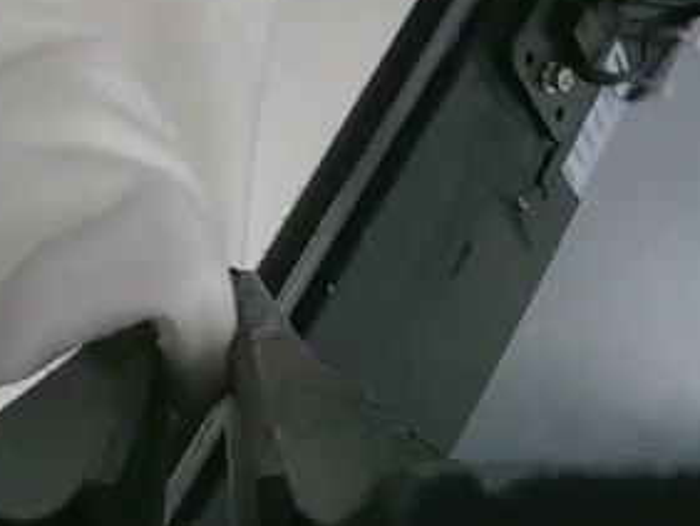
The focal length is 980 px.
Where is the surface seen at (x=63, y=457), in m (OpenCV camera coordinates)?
(-0.023, 0.016, 0.077)

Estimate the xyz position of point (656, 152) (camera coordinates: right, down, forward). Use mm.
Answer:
(161, -60, 543)

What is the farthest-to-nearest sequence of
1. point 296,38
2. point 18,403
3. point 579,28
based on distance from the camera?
point 579,28 > point 296,38 > point 18,403

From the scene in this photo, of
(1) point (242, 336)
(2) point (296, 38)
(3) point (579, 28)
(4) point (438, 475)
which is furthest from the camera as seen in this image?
(3) point (579, 28)

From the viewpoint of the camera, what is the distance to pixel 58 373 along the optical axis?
0.10 metres

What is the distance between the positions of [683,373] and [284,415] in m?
0.61

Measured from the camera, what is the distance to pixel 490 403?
18.60 inches

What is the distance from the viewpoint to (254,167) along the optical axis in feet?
1.02

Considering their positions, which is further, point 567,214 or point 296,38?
point 567,214

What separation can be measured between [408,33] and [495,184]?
3.47 inches

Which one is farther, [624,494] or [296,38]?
[296,38]

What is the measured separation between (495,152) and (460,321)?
0.239ft

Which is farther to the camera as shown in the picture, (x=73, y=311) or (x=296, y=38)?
(x=296, y=38)

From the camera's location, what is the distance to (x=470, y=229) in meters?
0.42

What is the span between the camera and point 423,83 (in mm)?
377

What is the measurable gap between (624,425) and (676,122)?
18.1cm

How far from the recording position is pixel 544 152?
17.49 inches

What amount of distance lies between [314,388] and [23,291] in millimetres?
52

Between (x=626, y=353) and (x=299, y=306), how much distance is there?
284mm

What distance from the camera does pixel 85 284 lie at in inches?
4.83

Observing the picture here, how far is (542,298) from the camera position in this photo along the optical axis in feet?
1.59

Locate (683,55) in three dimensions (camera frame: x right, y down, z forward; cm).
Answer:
(17.4, -11.0, 53.3)

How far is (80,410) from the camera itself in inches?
3.51
